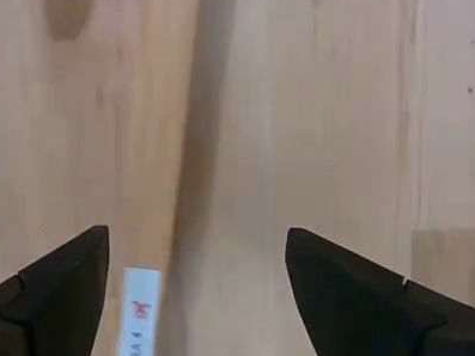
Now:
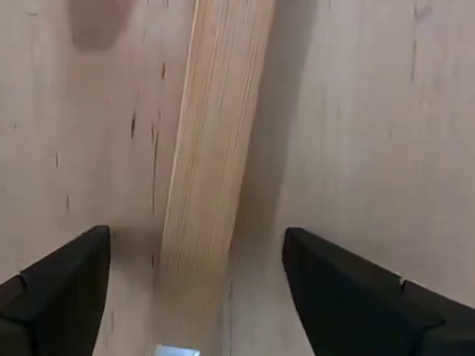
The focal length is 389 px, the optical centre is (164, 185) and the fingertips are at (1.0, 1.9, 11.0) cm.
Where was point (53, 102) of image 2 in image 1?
[37, 84]
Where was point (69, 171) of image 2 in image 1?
[54, 142]
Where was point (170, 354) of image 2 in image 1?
[136, 273]
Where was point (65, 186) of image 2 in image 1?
[50, 159]
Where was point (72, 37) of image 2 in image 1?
[48, 30]
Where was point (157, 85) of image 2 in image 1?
[116, 64]
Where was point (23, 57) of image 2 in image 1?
[12, 49]
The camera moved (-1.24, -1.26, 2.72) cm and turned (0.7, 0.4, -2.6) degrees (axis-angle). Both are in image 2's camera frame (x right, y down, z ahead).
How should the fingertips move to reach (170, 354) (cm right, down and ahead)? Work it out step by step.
In image 1: (136, 273)
Lens distortion: small
Corrected for the turn = (136, 273) rotated by (-0.7, -0.4, 2.6) degrees = (129, 277)
Disparity in y = 277 − 354 = -77 px
Pixels from centre = 277 − 185 = 92 px
Depth = (focal length × move down − pixels from centre × move ahead) ÷ disparity = (389 × (-1.26) − 92 × 2.72) ÷ (-77) = (-490.14 − 250.24) ÷ (-77) = -740.38 ÷ (-77) = 9.6 cm
Right of the camera = (x − centre x) × depth ÷ focal length = (170 − 164) × 9.6 ÷ 389 = 0.1 cm
Down from the camera = (y − centre y) × depth ÷ focal length = (354 − 185) × 9.6 ÷ 389 = 4.2 cm
From the fingertips = (right, down, depth) − fingertips = (0.1, 4.2, 9.6) − (1.0, 1.9, 11.0) = (-0.9, 2.3, -1.4) cm
Between the fingers? maybe
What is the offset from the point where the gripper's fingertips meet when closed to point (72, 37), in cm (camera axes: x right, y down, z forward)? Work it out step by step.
In image 1: (48, 30)
Lens distortion: small
Corrected for the turn = (48, 30) rotated by (-0.7, -0.4, 2.6) degrees = (53, 30)
Disparity in x = 53 − 72 = -19 px
Pixels from centre = 53 − 164 = -111 px
Depth = (focal length × move right − pixels from centre × move ahead) ÷ disparity = (389 × (-1.24) − (-111) × 2.72) ÷ (-19) = (-482.36 − (-301.92)) ÷ (-19) = -180.44 ÷ (-19) = 9.5 cm
Right of the camera = (x − centre x) × depth ÷ focal length = (72 − 164) × 9.5 ÷ 389 = -2.2 cm
Down from the camera = (y − centre y) × depth ÷ focal length = (37 − 185) × 9.5 ÷ 389 = -3.6 cm
From the fingertips = (right, down, depth) − fingertips = (-2.2, -3.6, 9.5) − (1.0, 1.9, 11.0) = (-3.2, -5.5, -1.5) cm
Between the fingers? no
